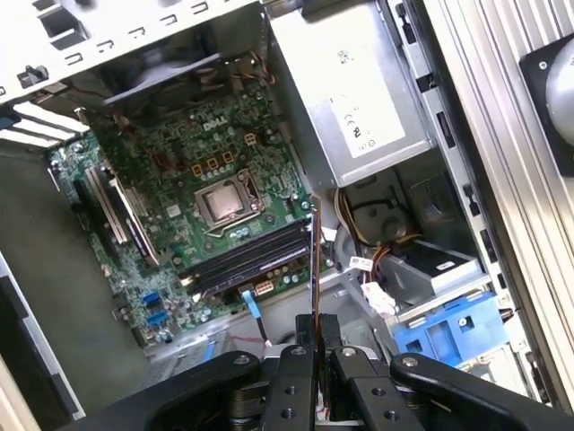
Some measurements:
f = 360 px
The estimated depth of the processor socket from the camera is 39.4 cm.
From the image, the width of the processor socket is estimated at 6.8 cm.
